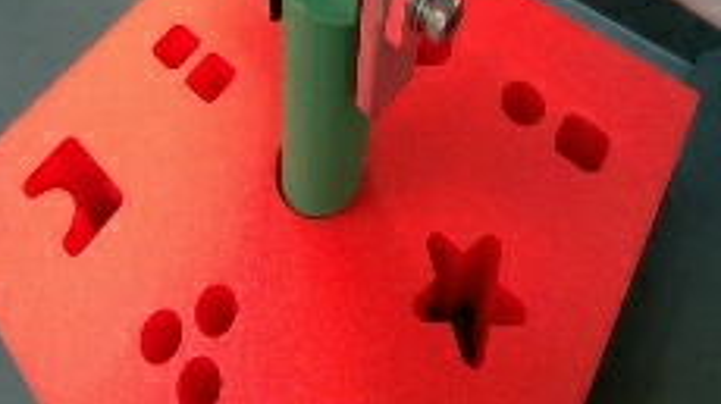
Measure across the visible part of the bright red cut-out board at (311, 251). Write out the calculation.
True span: about 24.0 cm
Opposite edges: (8, 135), (596, 361)
Span in pixels = sqrt((596 - 8)^2 + (361 - 135)^2) = 630 px
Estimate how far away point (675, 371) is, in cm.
16.6
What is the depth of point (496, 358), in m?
0.159
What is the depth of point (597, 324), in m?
0.161
